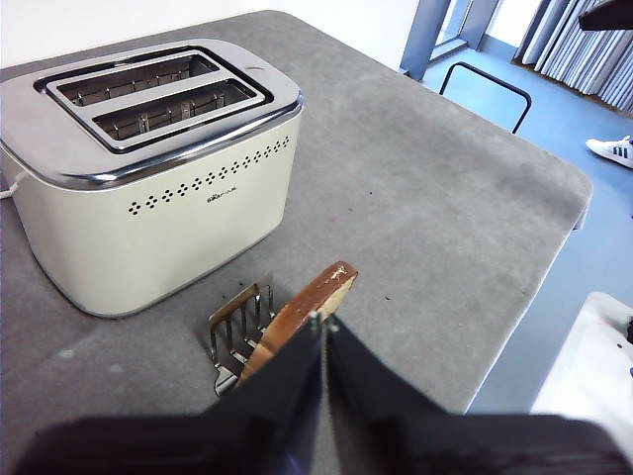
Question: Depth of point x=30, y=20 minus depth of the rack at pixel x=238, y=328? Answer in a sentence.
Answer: In this image, point x=30, y=20 is behind the rack at pixel x=238, y=328 by roughly 22.0 cm.

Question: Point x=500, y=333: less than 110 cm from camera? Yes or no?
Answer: yes

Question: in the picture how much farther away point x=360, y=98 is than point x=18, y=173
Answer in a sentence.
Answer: Seen from the camera, point x=360, y=98 lies further off than point x=18, y=173 by about 51.0 cm.

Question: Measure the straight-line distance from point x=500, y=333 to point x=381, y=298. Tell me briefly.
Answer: Straight-line distance, point x=500, y=333 to point x=381, y=298: 14.1 cm.

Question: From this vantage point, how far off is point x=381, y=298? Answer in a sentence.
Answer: The depth of point x=381, y=298 is 51.2 cm.

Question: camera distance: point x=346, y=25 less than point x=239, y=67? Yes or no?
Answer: no

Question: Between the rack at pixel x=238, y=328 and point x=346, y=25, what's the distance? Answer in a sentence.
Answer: The actual distance between the rack at pixel x=238, y=328 and point x=346, y=25 is close to 104.8 cm.

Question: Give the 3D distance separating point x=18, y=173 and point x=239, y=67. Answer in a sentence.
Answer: The distance separating point x=18, y=173 and point x=239, y=67 is roughly 21.7 cm.

